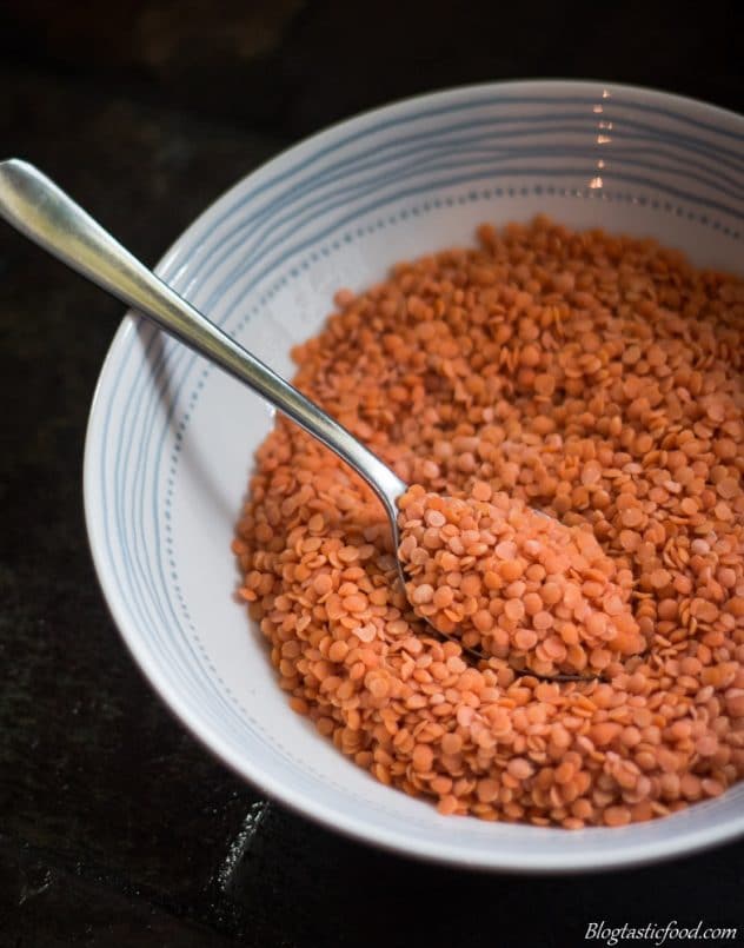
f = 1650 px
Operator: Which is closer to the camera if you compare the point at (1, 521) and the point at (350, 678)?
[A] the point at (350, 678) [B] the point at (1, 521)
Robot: A
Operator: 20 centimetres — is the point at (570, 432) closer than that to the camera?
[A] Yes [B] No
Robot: B
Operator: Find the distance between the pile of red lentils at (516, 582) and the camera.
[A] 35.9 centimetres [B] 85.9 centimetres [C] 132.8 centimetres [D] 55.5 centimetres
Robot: A
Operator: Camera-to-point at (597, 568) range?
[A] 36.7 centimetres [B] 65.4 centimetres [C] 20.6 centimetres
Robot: A
